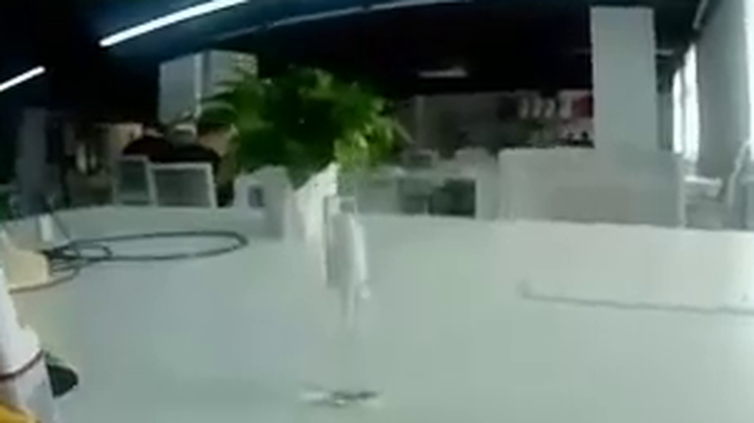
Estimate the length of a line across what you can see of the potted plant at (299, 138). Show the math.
True size ≈ 26.4 cm
Edges: (248, 172), (373, 91)
Size in the image = √((373 − 248)² + (172 − 91)²) = 149 px
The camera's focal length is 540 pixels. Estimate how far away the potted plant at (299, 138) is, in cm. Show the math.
Distance from the camera = focal length × true size ÷ size in the image = 540 × 26.4 ÷ 149 = 95.7 cm
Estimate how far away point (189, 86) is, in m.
5.081
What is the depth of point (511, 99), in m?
5.249
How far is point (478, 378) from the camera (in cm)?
34.2
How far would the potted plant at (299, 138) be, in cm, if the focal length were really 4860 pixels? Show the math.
Distance from the camera = focal length × true size ÷ size in the image = 4860 × 26.4 ÷ 149 = 861.1 cm
